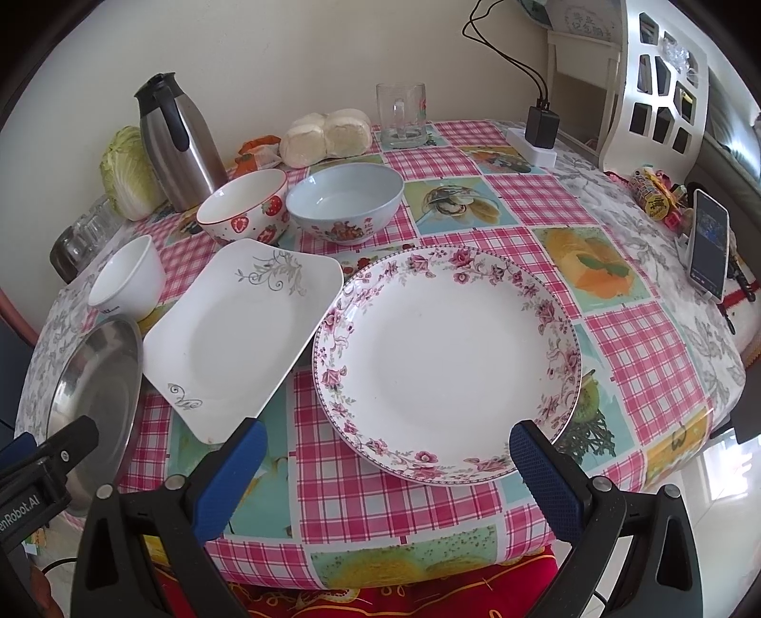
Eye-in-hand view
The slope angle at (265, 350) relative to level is 3°.
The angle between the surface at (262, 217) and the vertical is 12°.
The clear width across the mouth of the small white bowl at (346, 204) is 4.3 in.
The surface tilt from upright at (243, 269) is 57°.
